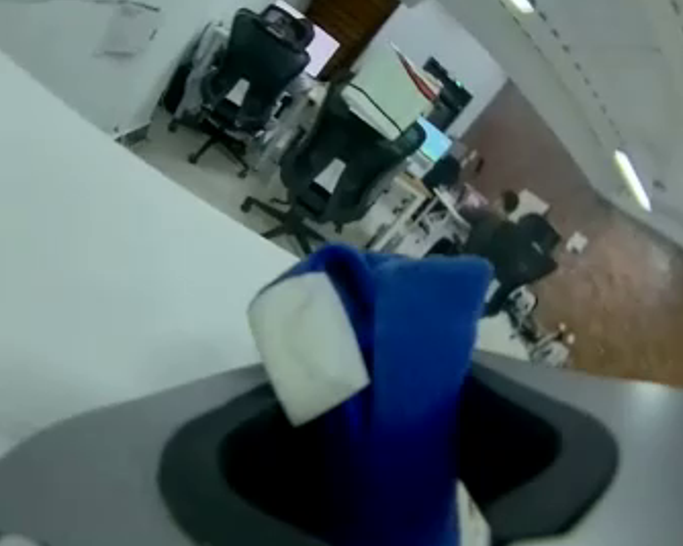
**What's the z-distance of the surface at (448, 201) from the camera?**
Close to 2411 mm.

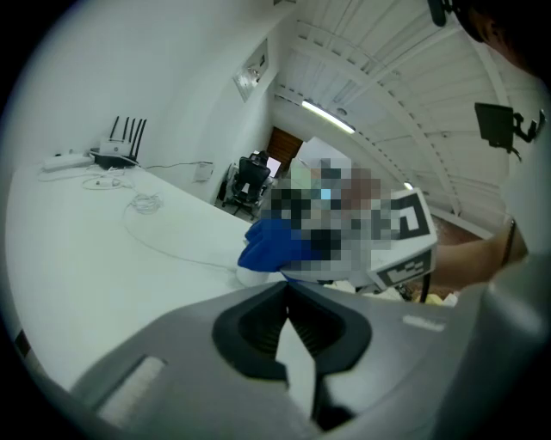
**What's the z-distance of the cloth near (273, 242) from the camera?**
Close to 159 mm.

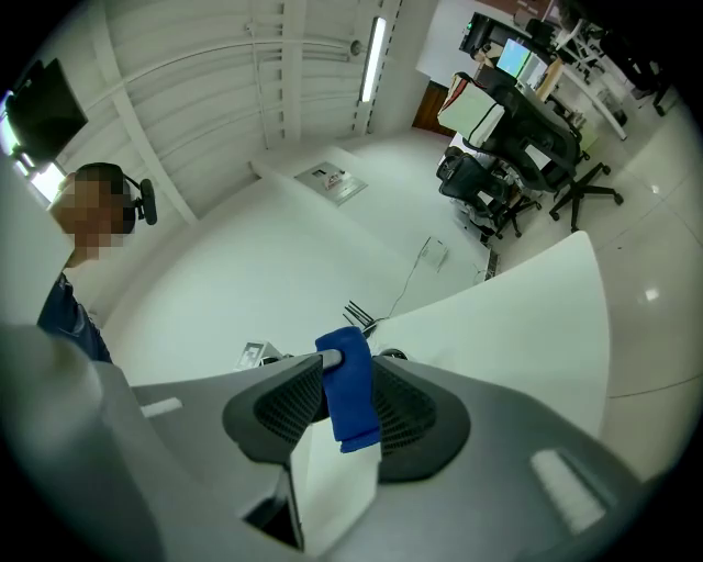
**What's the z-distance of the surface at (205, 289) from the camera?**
Close to 1106 mm.

